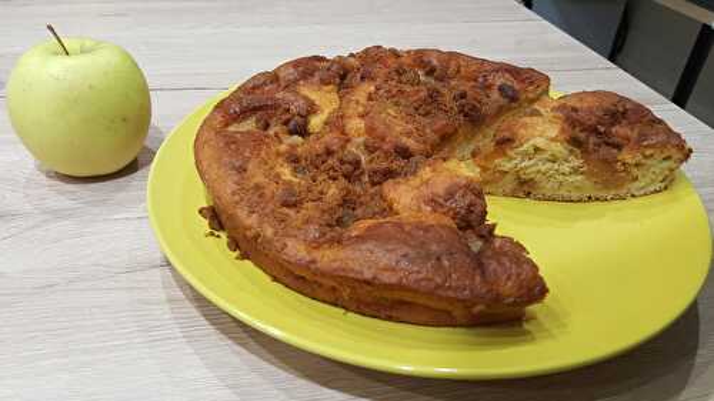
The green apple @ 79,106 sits 53 cm from the camera.
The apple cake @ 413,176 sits 51 cm from the camera.
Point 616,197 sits 57 cm from the camera.
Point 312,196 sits 48 cm from the camera.
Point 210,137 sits 52 cm from the camera.
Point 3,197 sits 55 cm from the camera.
